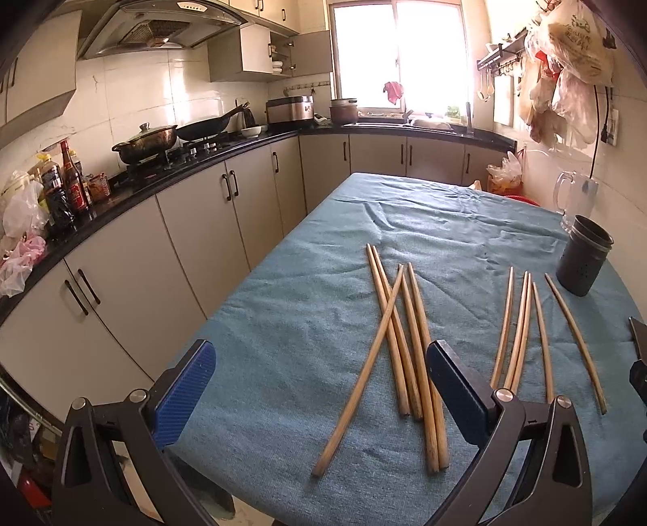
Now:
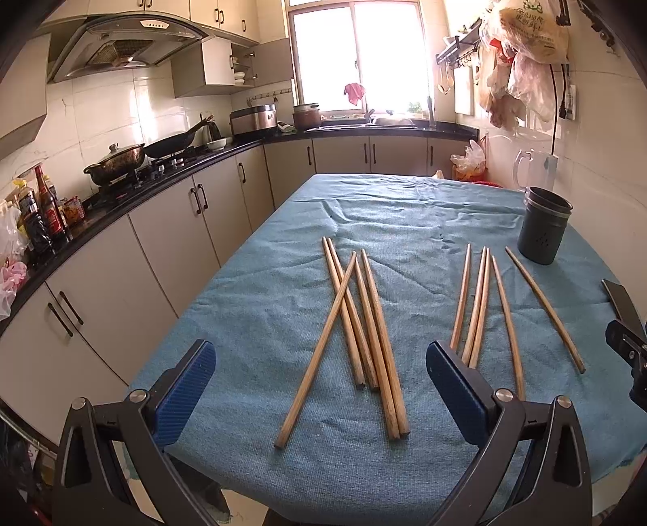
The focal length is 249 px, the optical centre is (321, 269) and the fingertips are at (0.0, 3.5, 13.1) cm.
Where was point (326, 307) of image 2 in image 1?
[372, 324]
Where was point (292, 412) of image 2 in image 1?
[334, 440]
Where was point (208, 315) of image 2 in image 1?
[242, 321]
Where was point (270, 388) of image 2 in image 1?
[309, 410]
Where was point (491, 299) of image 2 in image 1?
[531, 330]
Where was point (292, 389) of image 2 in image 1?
[334, 413]
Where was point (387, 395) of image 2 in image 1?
[431, 427]
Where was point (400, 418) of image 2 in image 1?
[441, 452]
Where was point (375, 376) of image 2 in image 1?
[420, 406]
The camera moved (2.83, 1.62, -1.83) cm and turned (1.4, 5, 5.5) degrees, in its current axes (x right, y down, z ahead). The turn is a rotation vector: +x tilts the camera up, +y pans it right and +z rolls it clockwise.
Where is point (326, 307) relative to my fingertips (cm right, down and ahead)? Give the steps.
Same point in image 1: (372, 324)
Lens distortion: small
With the camera's turn undone = (372, 324) rotated by (-1.4, -5, -5.5) degrees = (355, 325)
Parallax in x = 355 - 326 = 29 px
Pixels from centre = 355 - 321 = 34 px
Depth = (focal length × move right - pixels from centre × move ahead) / parallax = (249 × 2.83 - 34 × (-1.83)) / 29 = (704.67 - (-62.22)) / 29 = 766.89 / 29 = 26.4 cm
Right of the camera = (x - centre x) × depth / focal length = (326 - 321) × 26.4 / 249 = 0.5 cm
Down from the camera = (y - centre y) × depth / focal length = (307 - 269) × 26.4 / 249 = 4.0 cm
Offset = (right, down, depth) - fingertips = (0.5, 4.0, 26.4) - (0.0, 3.5, 13.1) = (0.5, 0.5, 13.3) cm
Is that point where the fingertips would close? no
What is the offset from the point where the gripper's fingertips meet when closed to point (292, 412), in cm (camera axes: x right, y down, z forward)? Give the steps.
Same point in image 1: (334, 440)
Lens distortion: too large to triangulate
Depth ≈ 15.5 cm
Right of the camera ≈ -2.1 cm
Down from the camera ≈ 10.2 cm
Offset = (right, down, depth) - fingertips = (-2.1, 10.2, 15.5) - (0.0, 3.5, 13.1) = (-2.1, 6.7, 2.4) cm
Is that point where the fingertips would close? no
